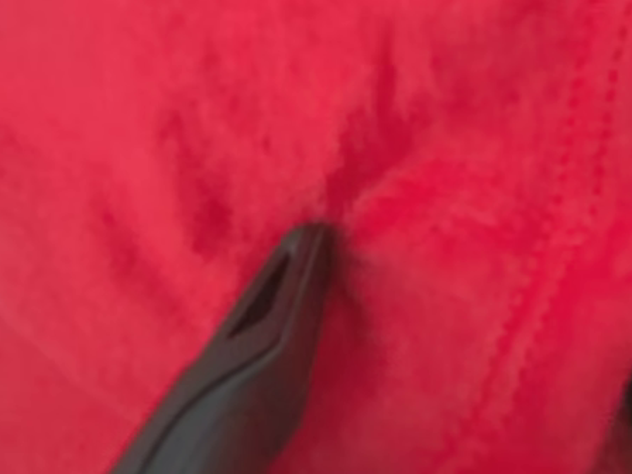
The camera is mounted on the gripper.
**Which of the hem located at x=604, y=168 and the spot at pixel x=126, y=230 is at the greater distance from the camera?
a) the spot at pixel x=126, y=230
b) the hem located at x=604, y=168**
a

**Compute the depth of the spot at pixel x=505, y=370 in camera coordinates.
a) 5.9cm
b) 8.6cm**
b

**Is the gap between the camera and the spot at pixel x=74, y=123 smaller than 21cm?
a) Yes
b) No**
a

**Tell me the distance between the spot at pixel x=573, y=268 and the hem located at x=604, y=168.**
1.3cm

